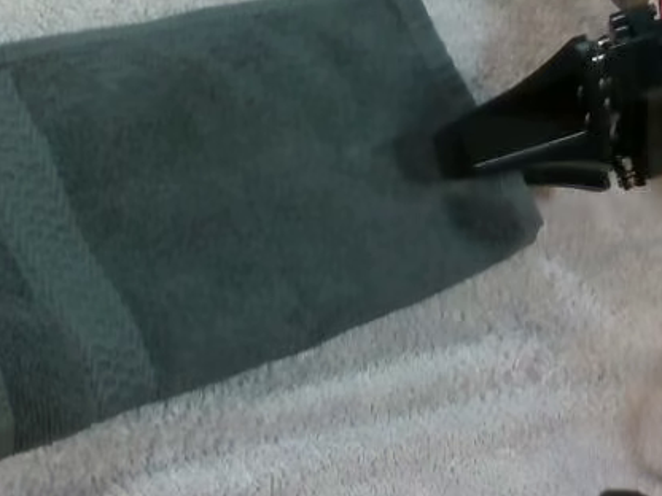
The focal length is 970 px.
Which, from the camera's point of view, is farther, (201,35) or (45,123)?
(201,35)

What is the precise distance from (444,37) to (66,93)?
209mm

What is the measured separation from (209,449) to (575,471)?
0.646ft

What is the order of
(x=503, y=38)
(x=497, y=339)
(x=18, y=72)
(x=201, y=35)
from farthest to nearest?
(x=503, y=38)
(x=497, y=339)
(x=201, y=35)
(x=18, y=72)

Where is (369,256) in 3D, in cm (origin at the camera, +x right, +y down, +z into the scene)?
(1.7, 0.4, 43.3)

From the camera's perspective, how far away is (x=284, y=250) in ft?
1.34

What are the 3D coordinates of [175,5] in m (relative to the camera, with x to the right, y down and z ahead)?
(-0.065, -0.102, 0.414)

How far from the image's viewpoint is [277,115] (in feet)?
1.40

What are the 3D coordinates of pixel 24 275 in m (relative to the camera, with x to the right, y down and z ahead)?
(-0.109, 0.010, 0.342)

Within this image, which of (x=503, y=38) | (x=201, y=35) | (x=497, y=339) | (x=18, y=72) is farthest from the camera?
(x=503, y=38)

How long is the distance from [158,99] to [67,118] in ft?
0.14

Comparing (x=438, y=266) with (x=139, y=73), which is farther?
(x=438, y=266)

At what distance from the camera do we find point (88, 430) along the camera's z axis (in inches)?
13.33

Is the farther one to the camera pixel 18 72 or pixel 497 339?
pixel 497 339

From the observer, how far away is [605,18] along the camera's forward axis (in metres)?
0.58

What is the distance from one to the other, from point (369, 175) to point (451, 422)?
0.12m

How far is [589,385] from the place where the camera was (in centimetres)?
49.0

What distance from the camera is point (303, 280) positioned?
41.0 centimetres

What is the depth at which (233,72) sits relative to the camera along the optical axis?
42.0 cm

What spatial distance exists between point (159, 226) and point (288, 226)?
0.06m

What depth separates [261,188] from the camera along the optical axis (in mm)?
411

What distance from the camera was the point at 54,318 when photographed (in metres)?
0.34

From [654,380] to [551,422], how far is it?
0.08 meters
